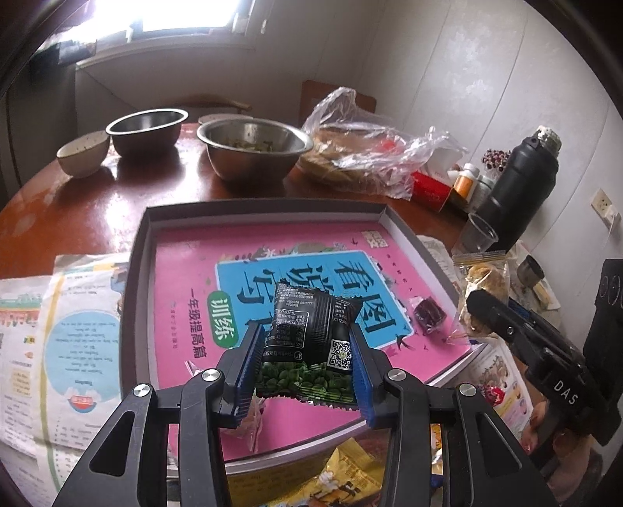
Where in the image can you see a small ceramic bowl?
(83,154)

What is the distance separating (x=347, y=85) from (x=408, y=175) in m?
1.191

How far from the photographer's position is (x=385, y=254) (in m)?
0.286

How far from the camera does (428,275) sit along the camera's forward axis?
0.264m

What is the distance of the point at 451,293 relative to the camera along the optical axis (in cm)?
23.6

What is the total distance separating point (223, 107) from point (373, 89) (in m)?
0.785

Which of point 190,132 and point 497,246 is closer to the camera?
point 497,246

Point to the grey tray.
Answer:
(134, 273)

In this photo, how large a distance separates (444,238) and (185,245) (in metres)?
0.409

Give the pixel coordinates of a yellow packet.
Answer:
(342, 475)

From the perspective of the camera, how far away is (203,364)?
14.7 centimetres

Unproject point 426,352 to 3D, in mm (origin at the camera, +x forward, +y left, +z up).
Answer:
(202, -116, -82)

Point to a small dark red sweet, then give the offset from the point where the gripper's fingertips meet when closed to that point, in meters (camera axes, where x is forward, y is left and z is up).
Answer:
[428, 315], offset (0.079, -0.118, -0.012)

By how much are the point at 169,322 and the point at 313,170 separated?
1.036ft

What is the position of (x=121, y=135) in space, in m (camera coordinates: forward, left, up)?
(0.262, 0.304, 0.216)

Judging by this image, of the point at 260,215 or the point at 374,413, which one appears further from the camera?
the point at 260,215

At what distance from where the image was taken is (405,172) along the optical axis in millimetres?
328

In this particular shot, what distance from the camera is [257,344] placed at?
10.2cm

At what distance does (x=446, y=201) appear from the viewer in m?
0.474

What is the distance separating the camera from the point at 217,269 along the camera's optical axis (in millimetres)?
206

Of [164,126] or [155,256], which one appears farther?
[164,126]

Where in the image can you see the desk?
(97, 202)
